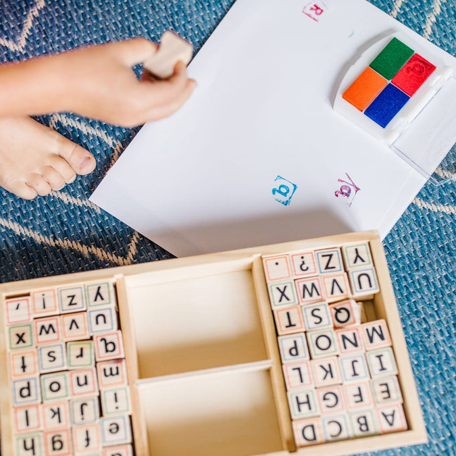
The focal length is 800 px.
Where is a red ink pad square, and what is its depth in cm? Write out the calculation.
Position in the image: (413, 74)
Edges: (399, 88), (427, 60)
Apparent size = sqrt((427 - 399)^2 + (88 - 60)^2) = 40 px
Physical size ≈ 2.4 cm
Distance from the camera = focal length * physical size / apparent size = 800 * 2.4 / 40 = 48.0 cm
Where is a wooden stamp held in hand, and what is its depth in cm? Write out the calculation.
Position in the image: (168, 56)
Edges: (148, 75), (184, 40)
Apparent size = sqrt((184 - 148)^2 + (75 - 40)^2) = 50 px
Physical size ≈ 2.6 cm
Distance from the camera = focal length * physical size / apparent size = 800 * 2.6 / 50 = 41.6 cm
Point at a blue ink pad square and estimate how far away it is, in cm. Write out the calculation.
Position in the image: (386, 105)
Edges: (373, 119), (400, 90)
Apparent size = sqrt((400 - 373)^2 + (119 - 90)^2) = 40 px
Physical size ≈ 2.5 cm
Distance from the camera = focal length * physical size / apparent size = 800 * 2.5 / 40 = 50.0 cm
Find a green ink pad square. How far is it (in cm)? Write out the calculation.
Position in the image: (392, 59)
Edges: (376, 71), (406, 44)
Apparent size = sqrt((406 - 376)^2 + (71 - 44)^2) = 40 px
Physical size ≈ 2.5 cm
Distance from the camera = focal length * physical size / apparent size = 800 * 2.5 / 40 = 50.0 cm
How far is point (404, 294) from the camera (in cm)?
49.9
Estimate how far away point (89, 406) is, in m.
0.439
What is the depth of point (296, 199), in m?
0.506
